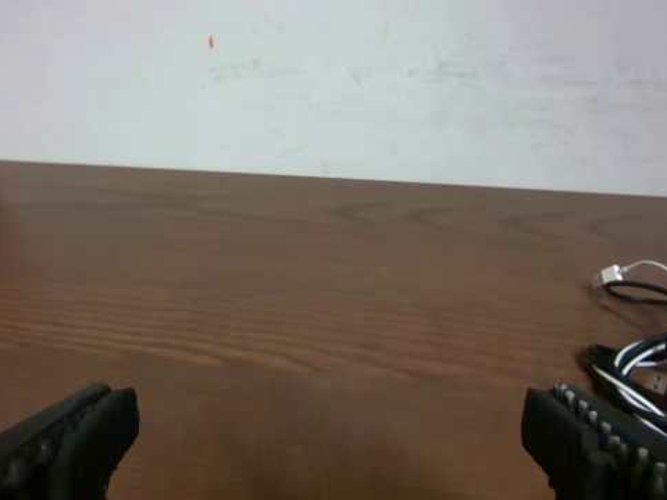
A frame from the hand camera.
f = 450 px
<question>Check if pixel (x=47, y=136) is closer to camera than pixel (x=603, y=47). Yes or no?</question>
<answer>no</answer>
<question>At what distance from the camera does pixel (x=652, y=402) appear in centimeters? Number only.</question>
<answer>30.4</answer>
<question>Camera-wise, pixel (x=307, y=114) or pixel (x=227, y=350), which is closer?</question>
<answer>pixel (x=227, y=350)</answer>
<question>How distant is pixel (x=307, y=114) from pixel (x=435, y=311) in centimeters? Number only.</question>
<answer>32.1</answer>
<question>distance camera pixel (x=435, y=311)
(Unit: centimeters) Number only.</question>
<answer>38.1</answer>
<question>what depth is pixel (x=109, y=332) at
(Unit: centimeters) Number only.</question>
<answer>34.8</answer>
